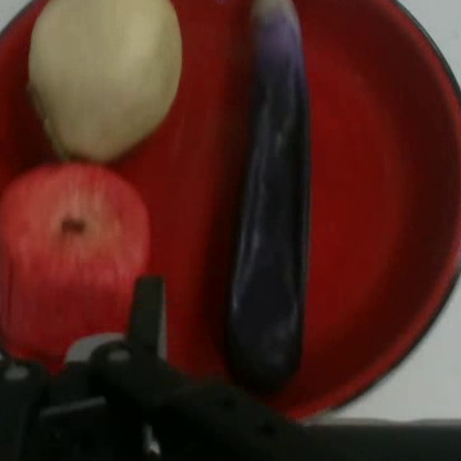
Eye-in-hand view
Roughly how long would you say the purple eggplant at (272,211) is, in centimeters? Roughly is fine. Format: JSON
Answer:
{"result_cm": 19}
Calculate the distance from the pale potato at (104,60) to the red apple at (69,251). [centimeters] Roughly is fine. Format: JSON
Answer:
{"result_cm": 9}
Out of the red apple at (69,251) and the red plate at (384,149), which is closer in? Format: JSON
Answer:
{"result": "red apple"}
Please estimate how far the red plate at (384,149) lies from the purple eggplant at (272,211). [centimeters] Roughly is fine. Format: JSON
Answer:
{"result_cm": 7}
